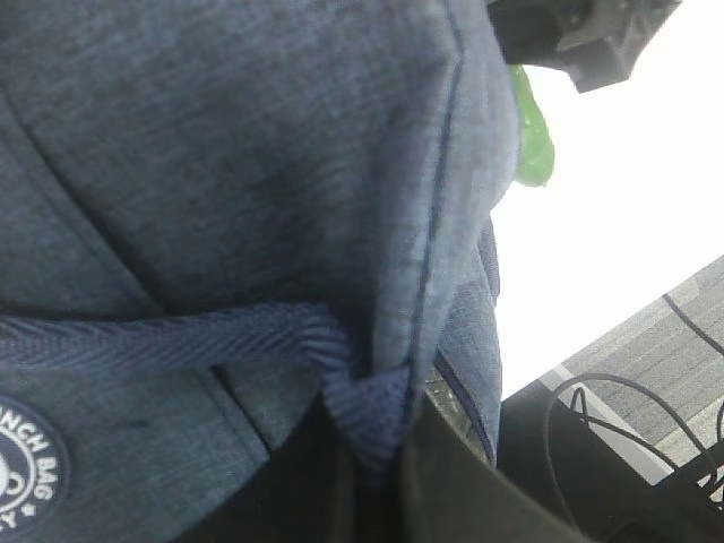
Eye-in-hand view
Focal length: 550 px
For this image, determine the depth of the point at x=528, y=241. Roughly is fine. Tell me briefly.
Answer:
The point at x=528, y=241 sits 13 inches from the camera.
What's the distance to the white worktop located at x=611, y=226 from the camera position? Roughly is fine. Tell me briefly.
Answer:
The range from the camera to the white worktop located at x=611, y=226 is 14 inches.
Find out if the point at x=293, y=456 is farther than 4.6 inches from the camera
Reply YES or NO.
Answer:
NO
Find the depth of the point at x=549, y=235. Roughly is fine. Tell me briefly.
Answer:
The point at x=549, y=235 lies at roughly 13 inches from the camera.
